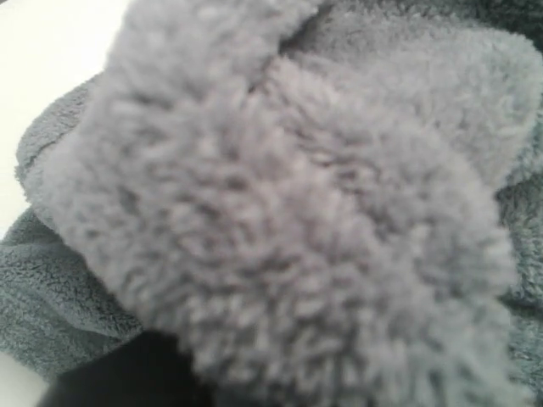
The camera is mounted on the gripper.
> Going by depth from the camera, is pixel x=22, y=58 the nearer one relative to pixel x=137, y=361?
No.
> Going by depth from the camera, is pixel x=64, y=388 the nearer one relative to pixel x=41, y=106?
Yes.
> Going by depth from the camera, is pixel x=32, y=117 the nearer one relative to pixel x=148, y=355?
No.
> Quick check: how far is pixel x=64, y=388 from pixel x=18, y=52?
I'd say 0.255 m.
